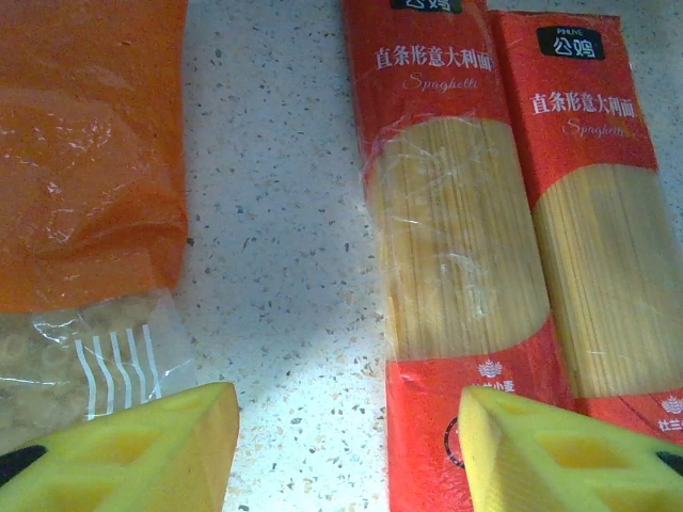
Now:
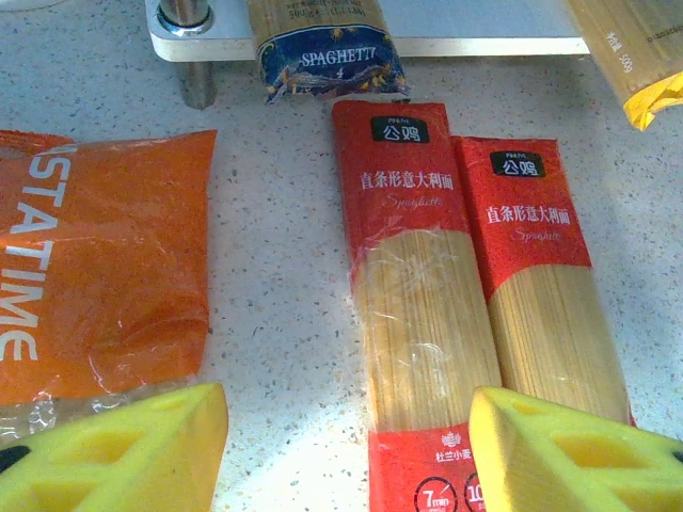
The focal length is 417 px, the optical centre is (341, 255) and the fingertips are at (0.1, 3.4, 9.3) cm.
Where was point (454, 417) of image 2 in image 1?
[493, 342]
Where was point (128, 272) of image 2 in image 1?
[76, 158]
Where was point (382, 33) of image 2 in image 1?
out of view
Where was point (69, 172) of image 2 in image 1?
out of view
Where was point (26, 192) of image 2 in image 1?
out of view
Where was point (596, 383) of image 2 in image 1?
[663, 307]
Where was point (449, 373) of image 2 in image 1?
[488, 290]
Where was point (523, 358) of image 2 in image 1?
[575, 276]
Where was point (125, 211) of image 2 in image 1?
[67, 76]
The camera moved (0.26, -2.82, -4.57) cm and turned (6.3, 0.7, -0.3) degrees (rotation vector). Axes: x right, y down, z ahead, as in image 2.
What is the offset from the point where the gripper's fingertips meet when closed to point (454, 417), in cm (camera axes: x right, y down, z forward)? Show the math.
Match in image 1: (493, 342)
Lens distortion: small
Without the rotation = (493, 342) rotated by (-6.3, -0.7, 0.3) degrees = (491, 391)
Disparity in x = 491 - 454 = 37 px
Pixels from centre = 491 - 341 = 150 px
Depth = (focal length * move right - pixels from centre * move ahead) / disparity = (417 * 0.26 - 150 * (-4.57)) / 37 = (108.42 - (-685.5)) / 37 = 793.92 / 37 = 21.5 cm
Right of the camera = (x - centre x) * depth / focal length = (454 - 341) * 21.5 / 417 = 5.8 cm
Down from the camera = (y - centre y) * depth / focal length = (417 - 255) * 21.5 / 417 = 8.4 cm
Offset = (right, down, depth) - fingertips = (5.8, 8.4, 21.5) - (0.1, 3.4, 9.3) = (5.7, 5.0, 12.2) cm
If I closed now, would that point be between the fingertips? no
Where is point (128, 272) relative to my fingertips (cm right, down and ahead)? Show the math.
Match in image 1: (76, 158)
Lens distortion: small
Without the rotation = (76, 158) rotated by (-6.3, -0.7, 0.3) degrees = (74, 203)
Disparity in y = 203 - 272 = -69 px
Pixels from centre = 203 - 255 = -52 px
Depth = (focal length * move down - pixels from centre * move ahead) / disparity = (417 * (-2.82) - (-52) * (-4.57)) / (-69) = (-1175.94 - 237.64) / (-69) = -1413.58 / (-69) = 20.5 cm
Right of the camera = (x - centre x) * depth / focal length = (128 - 341) * 20.5 / 417 = -10.5 cm
Down from the camera = (y - centre y) * depth / focal length = (272 - 255) * 20.5 / 417 = 0.8 cm
Offset = (right, down, depth) - fingertips = (-10.5, 0.8, 20.5) - (0.1, 3.4, 9.3) = (-10.6, -2.6, 11.2) cm
If I closed now, would that point be between the fingertips? no
